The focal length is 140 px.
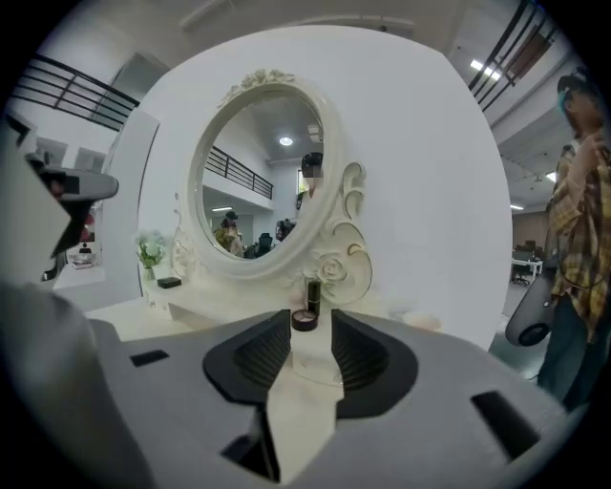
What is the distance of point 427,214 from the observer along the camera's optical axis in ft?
0.905

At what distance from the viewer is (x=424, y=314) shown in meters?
0.257

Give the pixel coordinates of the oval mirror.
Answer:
(253,181)

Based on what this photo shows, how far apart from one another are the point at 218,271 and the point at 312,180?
14.30 inches

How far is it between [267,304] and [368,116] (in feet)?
1.812

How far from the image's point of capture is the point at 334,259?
11.80 inches

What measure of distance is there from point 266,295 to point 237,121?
622 mm

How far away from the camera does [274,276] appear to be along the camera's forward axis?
0.341m

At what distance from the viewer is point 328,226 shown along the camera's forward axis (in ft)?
1.004

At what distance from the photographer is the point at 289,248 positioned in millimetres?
321

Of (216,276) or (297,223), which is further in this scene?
(216,276)

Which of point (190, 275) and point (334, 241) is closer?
point (334, 241)

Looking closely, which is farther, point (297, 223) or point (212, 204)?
point (212, 204)

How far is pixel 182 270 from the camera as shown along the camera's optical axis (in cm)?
42.3

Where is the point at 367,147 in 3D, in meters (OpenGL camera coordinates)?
(0.139, 0.220, -0.287)

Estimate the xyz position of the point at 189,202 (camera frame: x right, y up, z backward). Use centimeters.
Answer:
(-40.3, 13.3, -40.2)

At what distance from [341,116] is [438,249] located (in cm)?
40.5

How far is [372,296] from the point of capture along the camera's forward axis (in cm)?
29.7
